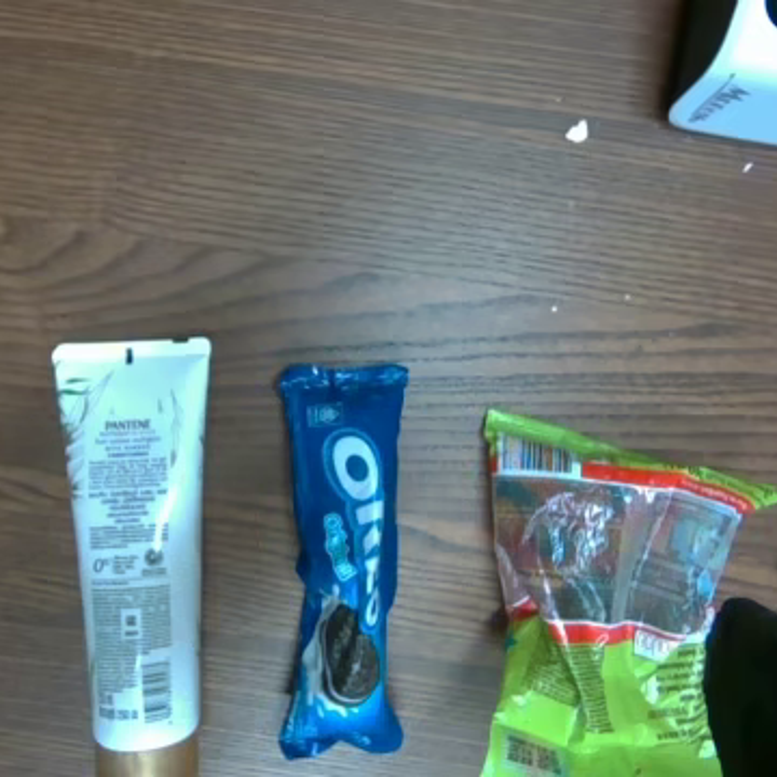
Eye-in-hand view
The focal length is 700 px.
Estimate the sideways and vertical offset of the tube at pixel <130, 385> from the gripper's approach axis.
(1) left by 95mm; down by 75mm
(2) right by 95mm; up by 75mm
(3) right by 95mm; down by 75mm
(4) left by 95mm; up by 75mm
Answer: 1
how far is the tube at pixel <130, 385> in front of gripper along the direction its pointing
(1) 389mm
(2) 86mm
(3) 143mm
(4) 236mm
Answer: 4
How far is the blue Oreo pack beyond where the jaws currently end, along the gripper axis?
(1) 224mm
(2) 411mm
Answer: 1
